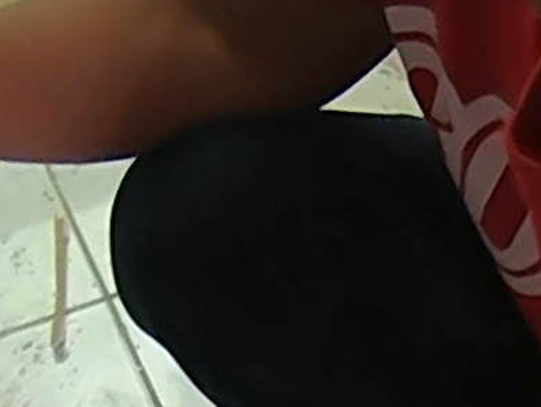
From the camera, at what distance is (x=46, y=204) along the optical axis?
95.2 cm

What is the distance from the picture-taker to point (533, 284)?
15.00 inches

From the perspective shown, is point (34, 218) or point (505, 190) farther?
point (34, 218)

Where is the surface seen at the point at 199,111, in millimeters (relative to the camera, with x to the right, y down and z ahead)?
(-35, -46, 439)

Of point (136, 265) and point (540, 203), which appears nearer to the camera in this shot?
point (540, 203)

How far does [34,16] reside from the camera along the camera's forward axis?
42.5 cm

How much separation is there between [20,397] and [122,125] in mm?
420

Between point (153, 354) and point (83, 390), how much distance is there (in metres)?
0.07

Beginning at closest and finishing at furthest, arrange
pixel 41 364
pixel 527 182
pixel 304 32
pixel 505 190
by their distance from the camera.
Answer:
pixel 527 182 < pixel 505 190 < pixel 304 32 < pixel 41 364

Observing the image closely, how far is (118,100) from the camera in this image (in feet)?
1.43

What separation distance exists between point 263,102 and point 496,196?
0.13m

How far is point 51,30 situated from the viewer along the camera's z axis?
16.79 inches

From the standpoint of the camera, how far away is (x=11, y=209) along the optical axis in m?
0.95

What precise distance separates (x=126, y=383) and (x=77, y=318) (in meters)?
0.09

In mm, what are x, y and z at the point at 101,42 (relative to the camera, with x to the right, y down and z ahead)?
(-83, -79, 429)

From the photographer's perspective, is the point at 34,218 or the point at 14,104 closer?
the point at 14,104

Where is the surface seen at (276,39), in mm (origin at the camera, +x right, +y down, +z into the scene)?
(2, -76, 416)

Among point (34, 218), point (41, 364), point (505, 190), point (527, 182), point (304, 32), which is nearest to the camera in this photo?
point (527, 182)

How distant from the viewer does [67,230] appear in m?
0.91

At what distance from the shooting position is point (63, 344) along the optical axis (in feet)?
2.68

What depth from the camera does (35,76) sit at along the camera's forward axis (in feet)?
1.40

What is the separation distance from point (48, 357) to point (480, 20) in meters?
0.61
